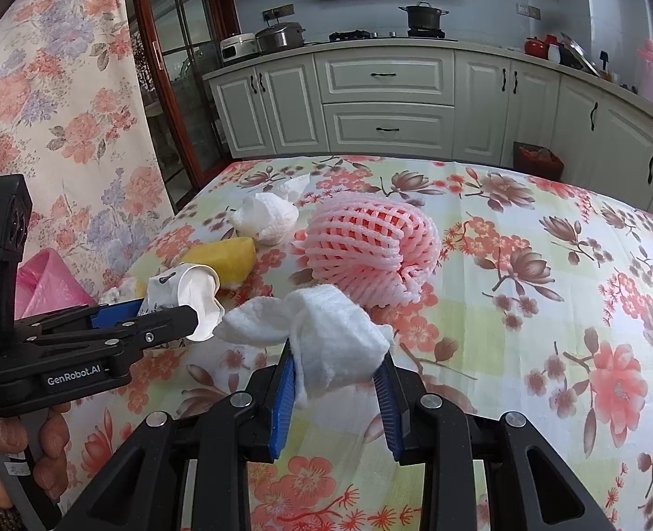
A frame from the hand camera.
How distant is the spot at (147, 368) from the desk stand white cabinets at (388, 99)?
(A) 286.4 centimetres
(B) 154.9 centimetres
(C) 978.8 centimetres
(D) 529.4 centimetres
(B)
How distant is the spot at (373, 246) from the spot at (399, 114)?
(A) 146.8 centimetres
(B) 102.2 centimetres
(A)
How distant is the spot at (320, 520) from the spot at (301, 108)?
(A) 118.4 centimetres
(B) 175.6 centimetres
(B)
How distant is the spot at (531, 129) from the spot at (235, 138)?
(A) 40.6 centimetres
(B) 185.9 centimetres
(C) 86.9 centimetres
(B)
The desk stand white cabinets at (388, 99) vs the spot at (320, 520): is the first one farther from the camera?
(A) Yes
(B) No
(A)
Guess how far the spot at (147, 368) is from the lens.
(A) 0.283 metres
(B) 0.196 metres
(B)
